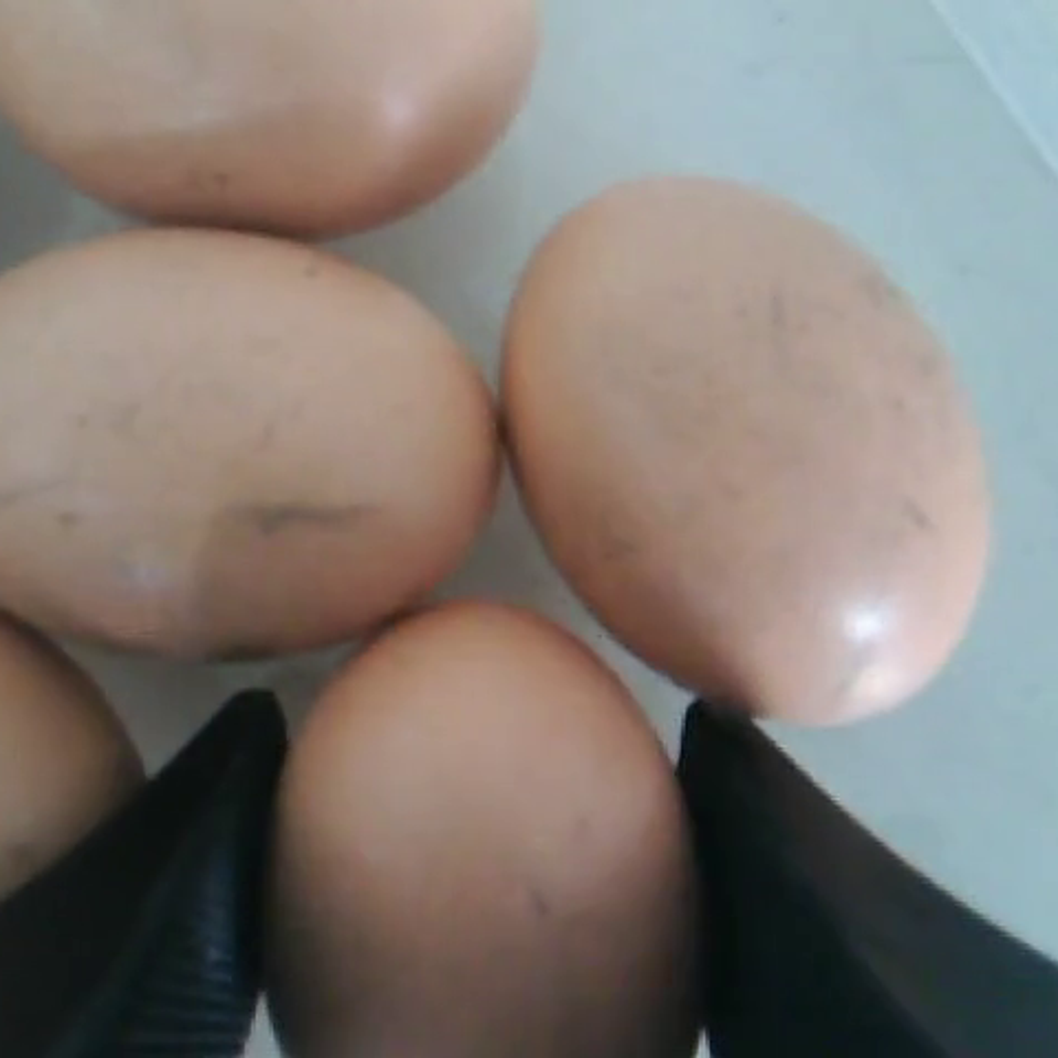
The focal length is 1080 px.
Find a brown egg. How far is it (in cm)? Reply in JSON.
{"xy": [743, 435], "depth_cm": 9.5}
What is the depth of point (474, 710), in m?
0.093
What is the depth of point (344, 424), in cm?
9.3
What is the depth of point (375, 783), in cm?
9.1
